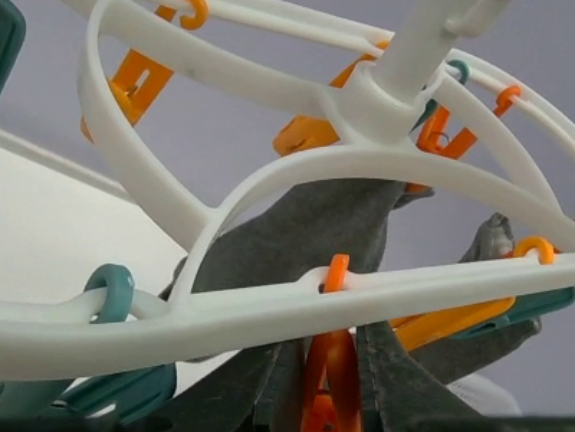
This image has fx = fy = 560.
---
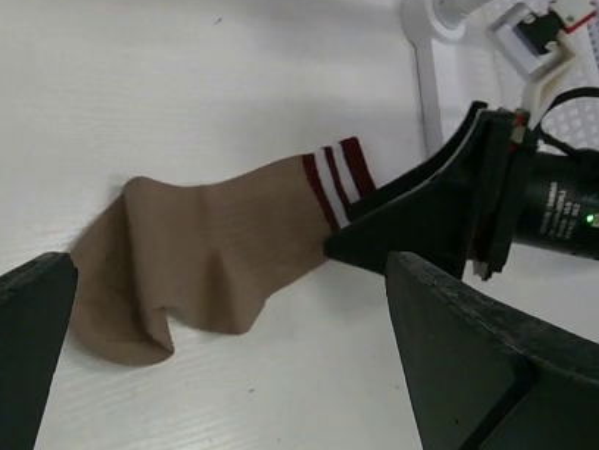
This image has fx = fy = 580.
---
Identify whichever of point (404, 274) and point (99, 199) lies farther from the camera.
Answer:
Point (99, 199)
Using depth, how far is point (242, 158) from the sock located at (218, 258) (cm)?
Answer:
7.2 cm
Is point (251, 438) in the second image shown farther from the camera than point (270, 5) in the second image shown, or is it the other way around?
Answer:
Point (270, 5) in the second image shown
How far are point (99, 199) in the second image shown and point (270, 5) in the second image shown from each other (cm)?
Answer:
20.5 cm
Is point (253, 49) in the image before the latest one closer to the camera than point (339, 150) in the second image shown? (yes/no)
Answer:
No
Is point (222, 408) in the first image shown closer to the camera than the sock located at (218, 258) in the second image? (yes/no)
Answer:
Yes
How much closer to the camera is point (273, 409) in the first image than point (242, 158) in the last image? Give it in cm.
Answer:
29.3 cm
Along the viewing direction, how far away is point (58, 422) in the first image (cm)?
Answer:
3.5 cm
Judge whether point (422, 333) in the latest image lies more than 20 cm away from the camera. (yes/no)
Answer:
No
